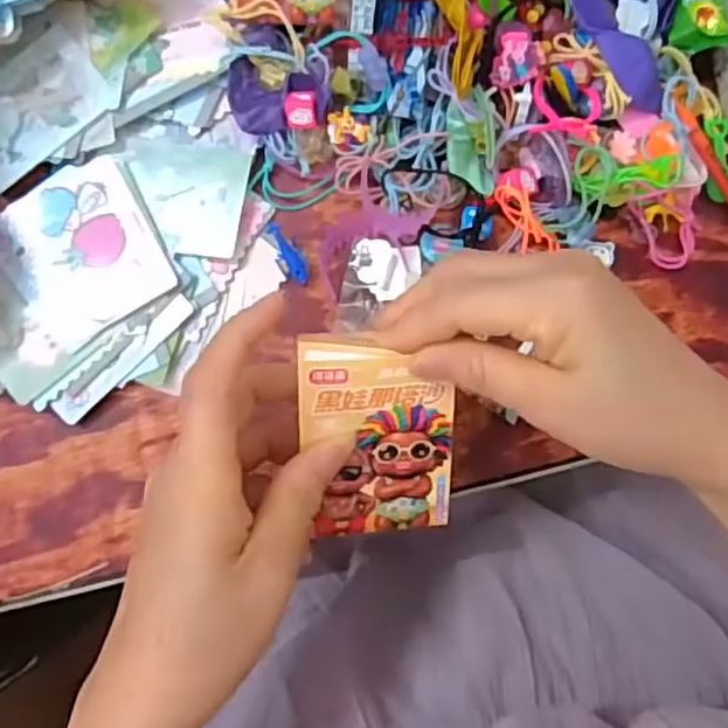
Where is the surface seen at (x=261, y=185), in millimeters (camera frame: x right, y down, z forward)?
(-59, -105, 413)

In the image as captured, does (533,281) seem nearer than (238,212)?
Yes

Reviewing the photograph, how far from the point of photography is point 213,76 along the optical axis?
1.318 ft

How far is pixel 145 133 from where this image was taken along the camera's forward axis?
41.3 centimetres

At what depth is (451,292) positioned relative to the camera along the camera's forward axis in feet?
0.89

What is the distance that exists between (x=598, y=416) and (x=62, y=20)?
1.232 ft

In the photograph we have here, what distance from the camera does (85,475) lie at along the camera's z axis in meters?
0.41

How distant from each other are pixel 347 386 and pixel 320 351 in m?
0.02

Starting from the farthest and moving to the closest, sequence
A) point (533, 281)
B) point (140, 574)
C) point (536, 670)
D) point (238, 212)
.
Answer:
point (238, 212), point (536, 670), point (140, 574), point (533, 281)

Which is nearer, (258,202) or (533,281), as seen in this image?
(533,281)

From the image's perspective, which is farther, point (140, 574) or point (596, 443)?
point (140, 574)

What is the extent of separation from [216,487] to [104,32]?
29.0 cm

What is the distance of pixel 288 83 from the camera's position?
0.39m

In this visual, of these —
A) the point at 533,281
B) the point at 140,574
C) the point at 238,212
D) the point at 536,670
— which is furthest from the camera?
the point at 238,212

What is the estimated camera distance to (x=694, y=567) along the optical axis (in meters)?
0.42

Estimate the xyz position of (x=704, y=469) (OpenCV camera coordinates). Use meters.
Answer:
(0.126, 0.037, 0.265)

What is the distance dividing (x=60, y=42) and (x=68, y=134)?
0.192ft

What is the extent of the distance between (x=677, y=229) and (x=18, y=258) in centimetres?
36.9

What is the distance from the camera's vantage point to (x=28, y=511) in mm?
411

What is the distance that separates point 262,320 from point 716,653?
0.940ft

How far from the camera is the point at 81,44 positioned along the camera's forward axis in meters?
0.41

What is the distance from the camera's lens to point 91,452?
1.347 feet

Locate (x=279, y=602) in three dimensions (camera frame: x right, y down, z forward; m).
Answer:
(-0.030, 0.086, 0.291)
